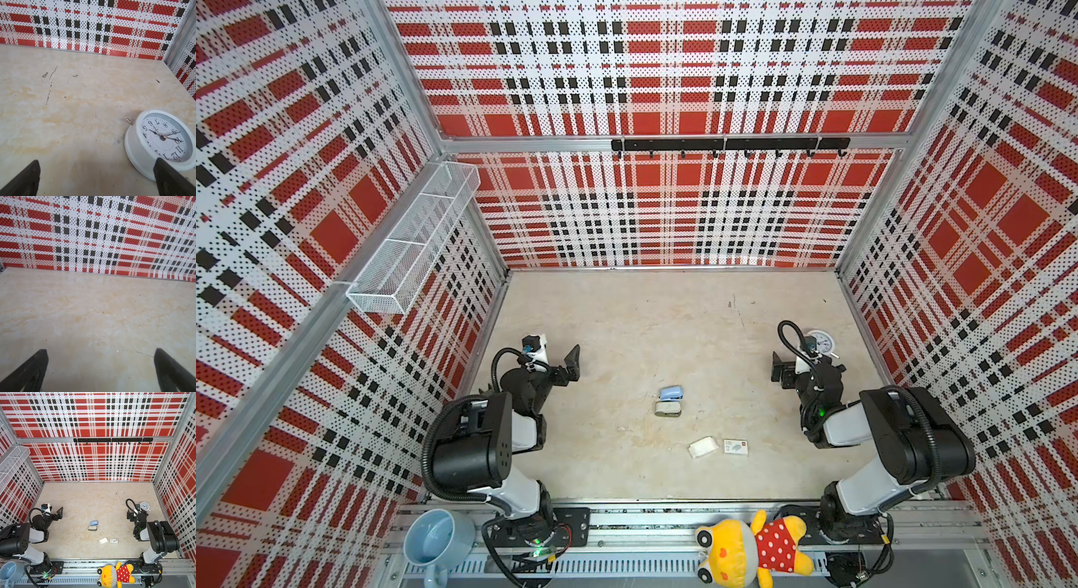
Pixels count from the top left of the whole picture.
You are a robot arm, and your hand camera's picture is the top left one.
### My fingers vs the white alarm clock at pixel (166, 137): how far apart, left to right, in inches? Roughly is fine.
right by 4 in

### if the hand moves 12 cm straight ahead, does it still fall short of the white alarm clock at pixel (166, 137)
nope

